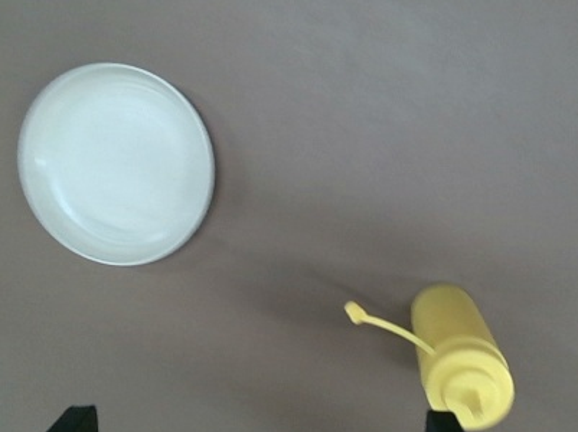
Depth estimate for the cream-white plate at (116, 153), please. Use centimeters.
It's 56.7cm away.
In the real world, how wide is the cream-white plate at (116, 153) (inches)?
I'd put it at 8.0in.
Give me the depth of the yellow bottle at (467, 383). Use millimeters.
389mm or so.
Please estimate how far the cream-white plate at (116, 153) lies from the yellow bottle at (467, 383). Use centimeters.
That's roughly 39.8cm.
